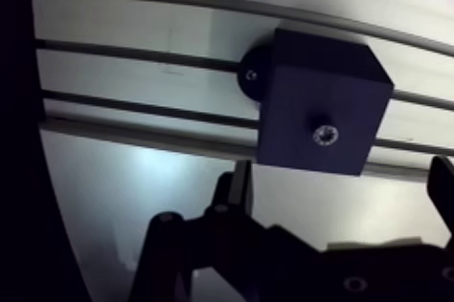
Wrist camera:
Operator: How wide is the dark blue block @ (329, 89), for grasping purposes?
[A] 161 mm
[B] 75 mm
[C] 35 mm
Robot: [B]
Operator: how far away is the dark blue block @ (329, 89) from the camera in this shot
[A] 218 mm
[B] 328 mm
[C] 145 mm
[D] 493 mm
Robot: [A]
